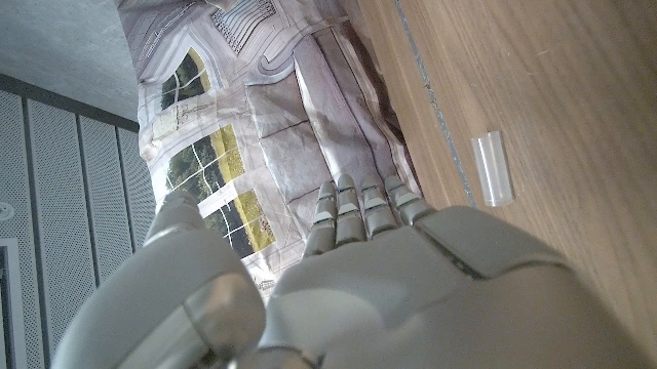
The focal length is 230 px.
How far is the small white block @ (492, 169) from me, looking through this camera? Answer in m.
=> Approximately 0.212 m.
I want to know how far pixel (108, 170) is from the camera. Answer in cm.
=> 129.1 cm or so.
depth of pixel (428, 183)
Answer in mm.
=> Its depth is about 482 mm.
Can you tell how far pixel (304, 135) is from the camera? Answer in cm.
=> Estimated at 61.4 cm.
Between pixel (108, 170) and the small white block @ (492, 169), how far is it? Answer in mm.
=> They're about 1749 mm apart.
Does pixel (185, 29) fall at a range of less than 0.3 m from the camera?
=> Nope
